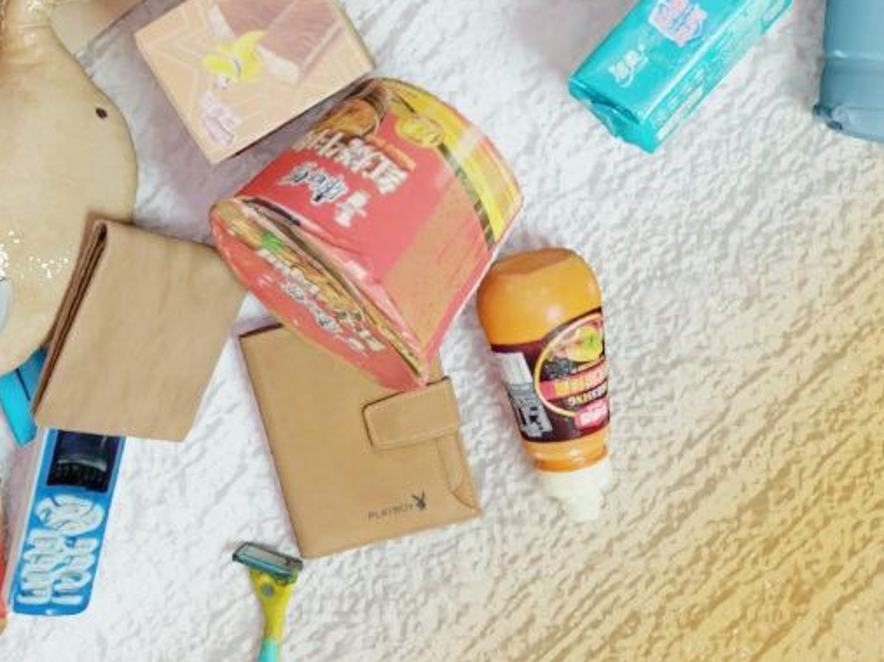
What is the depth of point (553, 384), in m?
0.82
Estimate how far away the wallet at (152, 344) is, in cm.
85.3
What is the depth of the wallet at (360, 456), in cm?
87.7
